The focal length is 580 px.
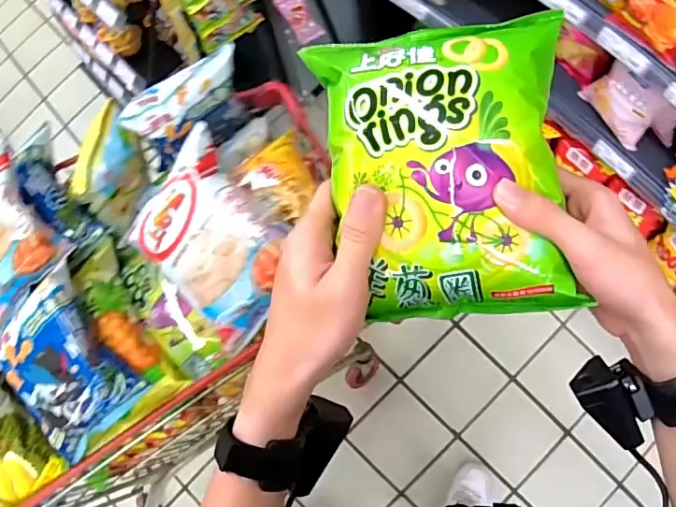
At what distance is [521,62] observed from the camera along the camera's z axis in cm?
30.9

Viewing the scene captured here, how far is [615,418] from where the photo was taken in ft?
1.093

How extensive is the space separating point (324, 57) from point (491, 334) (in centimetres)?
128.0

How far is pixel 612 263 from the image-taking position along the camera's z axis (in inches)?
11.92

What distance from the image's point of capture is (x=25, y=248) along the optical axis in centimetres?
59.7

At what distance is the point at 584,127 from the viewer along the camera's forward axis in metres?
1.095

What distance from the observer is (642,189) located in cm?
104.8

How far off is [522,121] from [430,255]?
0.093 metres

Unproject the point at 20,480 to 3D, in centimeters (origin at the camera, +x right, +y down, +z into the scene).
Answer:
(-40.8, 25.7, 60.4)

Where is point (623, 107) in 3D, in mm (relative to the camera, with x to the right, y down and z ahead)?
(516, -293, 966)

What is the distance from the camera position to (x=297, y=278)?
0.337 metres

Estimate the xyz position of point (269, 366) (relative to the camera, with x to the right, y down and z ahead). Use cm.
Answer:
(-4.2, 6.6, 34.3)

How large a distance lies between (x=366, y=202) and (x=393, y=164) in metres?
0.026

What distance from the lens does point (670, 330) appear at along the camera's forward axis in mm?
301

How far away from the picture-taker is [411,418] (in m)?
1.413

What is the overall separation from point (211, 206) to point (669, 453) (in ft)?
1.706

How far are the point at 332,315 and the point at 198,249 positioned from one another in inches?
14.23
